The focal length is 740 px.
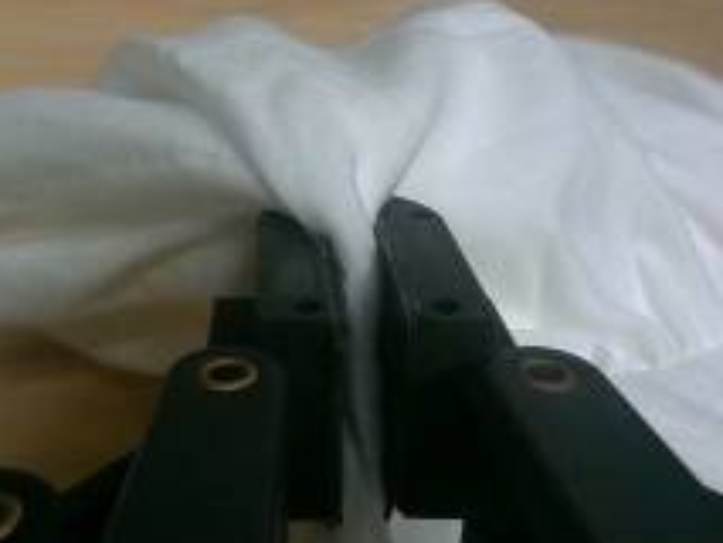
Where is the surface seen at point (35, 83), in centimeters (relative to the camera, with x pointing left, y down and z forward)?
(11.9, -6.9, 25.5)

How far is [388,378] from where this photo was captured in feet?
0.288

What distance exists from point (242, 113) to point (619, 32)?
0.414 meters

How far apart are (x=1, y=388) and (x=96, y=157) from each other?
0.320 feet

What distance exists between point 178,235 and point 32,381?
0.095 meters

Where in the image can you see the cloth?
(235, 147)

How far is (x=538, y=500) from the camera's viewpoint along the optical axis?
6.2 centimetres

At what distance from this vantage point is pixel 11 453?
6.67 inches

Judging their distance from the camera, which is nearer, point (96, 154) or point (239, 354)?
point (239, 354)

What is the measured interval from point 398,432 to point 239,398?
0.023 metres

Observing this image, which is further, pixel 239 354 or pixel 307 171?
pixel 307 171

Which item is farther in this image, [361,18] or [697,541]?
[361,18]

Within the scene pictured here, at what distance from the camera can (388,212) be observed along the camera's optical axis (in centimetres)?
10.5

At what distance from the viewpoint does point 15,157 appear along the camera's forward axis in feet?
0.371

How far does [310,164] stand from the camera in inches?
3.99

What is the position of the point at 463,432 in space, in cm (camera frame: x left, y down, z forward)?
(-1.1, 1.7, 8.3)

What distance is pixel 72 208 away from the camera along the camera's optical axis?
0.118 metres

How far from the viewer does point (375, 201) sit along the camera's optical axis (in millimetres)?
108
